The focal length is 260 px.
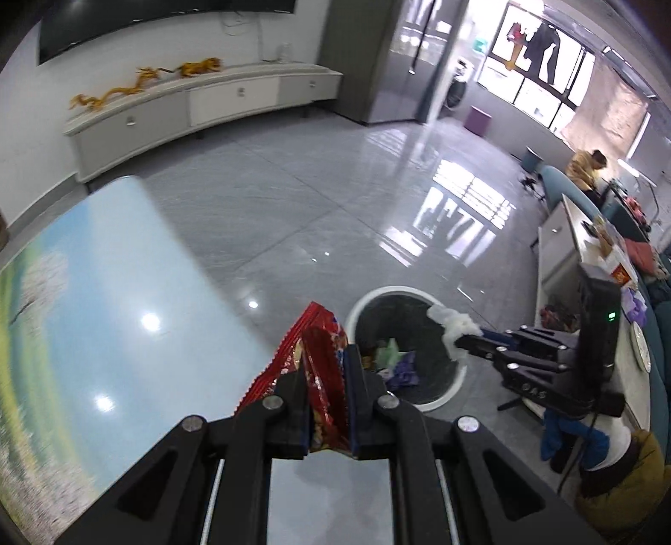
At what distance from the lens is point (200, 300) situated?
0.660ft

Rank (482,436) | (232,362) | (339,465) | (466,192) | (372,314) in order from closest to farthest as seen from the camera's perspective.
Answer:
(482,436)
(339,465)
(232,362)
(372,314)
(466,192)

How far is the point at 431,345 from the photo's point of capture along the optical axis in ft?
1.80

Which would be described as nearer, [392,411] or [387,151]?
[392,411]

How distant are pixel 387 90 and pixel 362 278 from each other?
163.3 cm

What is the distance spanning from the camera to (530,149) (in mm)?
2414

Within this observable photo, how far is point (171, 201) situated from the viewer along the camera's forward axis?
91.6cm

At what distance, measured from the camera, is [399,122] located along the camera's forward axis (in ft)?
6.99

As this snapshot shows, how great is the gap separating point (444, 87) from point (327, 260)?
2.52 metres

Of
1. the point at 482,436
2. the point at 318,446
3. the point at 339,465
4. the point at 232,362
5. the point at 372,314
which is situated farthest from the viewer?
the point at 372,314

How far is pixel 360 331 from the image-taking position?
52.7cm

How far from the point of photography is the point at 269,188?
1.07 m

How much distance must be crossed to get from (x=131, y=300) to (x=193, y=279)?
65 mm

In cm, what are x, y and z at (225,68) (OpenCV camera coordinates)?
(-64.9, -123.4, 111.5)

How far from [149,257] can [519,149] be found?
164.37 inches

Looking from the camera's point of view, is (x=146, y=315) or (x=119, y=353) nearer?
(x=119, y=353)

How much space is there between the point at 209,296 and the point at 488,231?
1.47 metres

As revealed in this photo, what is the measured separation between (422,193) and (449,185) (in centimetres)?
33.4

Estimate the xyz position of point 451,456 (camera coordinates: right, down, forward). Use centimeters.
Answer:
(3.6, 5.5, 5.9)

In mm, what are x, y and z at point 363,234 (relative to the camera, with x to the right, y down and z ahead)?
(110, -146, 1006)

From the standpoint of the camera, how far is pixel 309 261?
86.3 cm

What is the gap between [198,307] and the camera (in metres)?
0.20

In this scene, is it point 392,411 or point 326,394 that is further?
point 326,394
